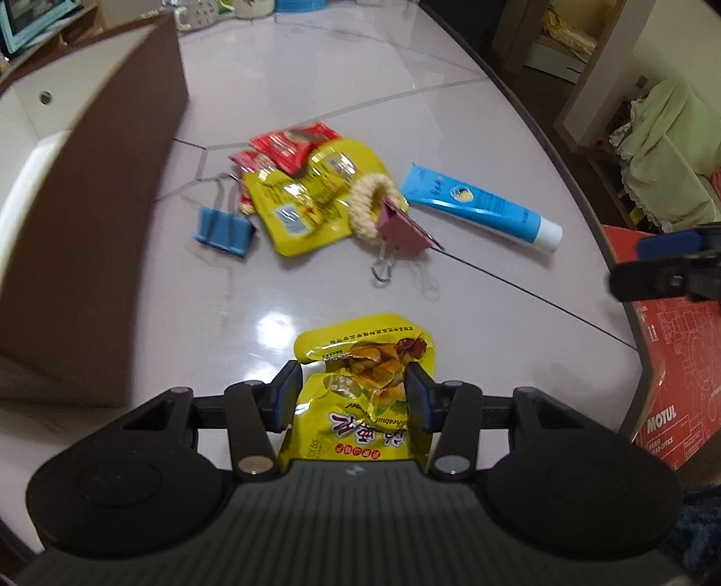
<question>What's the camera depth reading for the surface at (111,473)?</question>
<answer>4.7 cm</answer>
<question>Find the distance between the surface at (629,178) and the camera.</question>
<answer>129.2 cm</answer>
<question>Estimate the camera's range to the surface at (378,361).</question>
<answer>14.9 cm</answer>
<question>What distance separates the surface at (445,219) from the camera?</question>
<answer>26.1 cm</answer>
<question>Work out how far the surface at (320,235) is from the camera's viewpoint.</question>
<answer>23.2 cm</answer>
